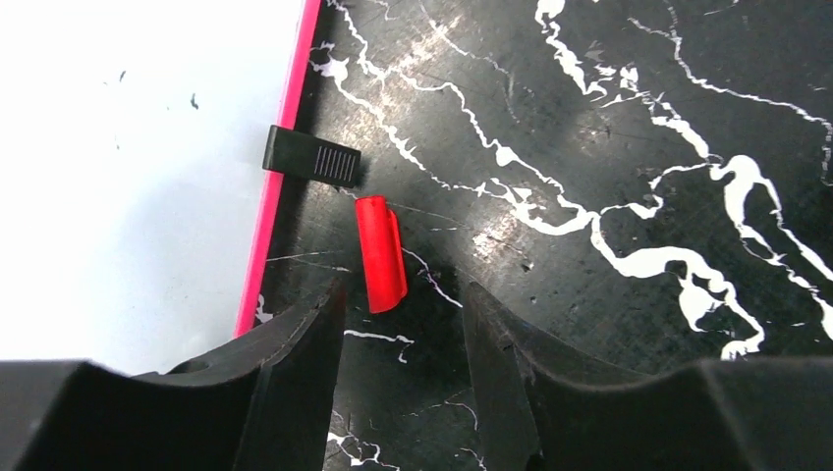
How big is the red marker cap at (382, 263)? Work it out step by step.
Physical size ~ 4.1 cm
Edges: (374, 196), (389, 309)
Size in pixels = sqrt((389 - 374)**2 + (309 - 196)**2) = 114 px
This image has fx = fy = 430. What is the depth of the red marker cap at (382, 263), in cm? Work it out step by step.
Depth = focal length * physical size / size in pixels = 430 * 4.1 / 114 = 15.5 cm
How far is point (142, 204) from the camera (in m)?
0.104
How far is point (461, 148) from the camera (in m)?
0.157
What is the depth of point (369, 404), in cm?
17.1
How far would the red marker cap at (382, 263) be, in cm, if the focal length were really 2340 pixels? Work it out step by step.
Depth = focal length * physical size / size in pixels = 2340 * 4.1 / 114 = 84.2 cm
